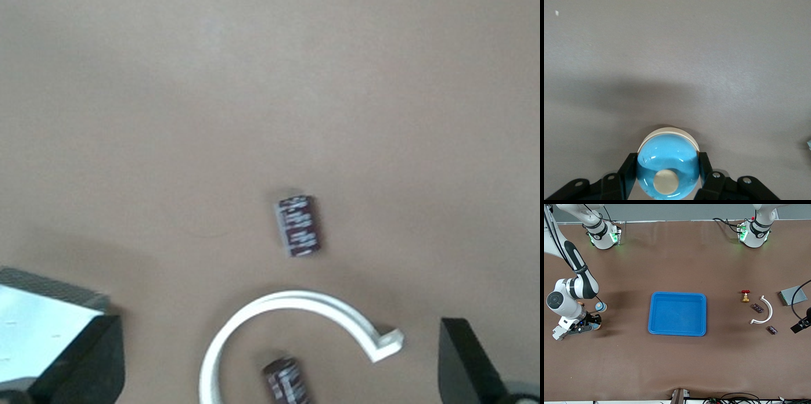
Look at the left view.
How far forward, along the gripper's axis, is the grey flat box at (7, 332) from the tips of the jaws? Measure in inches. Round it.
Looks like 11 in.
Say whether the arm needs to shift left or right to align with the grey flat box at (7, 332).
From what I can see, left.
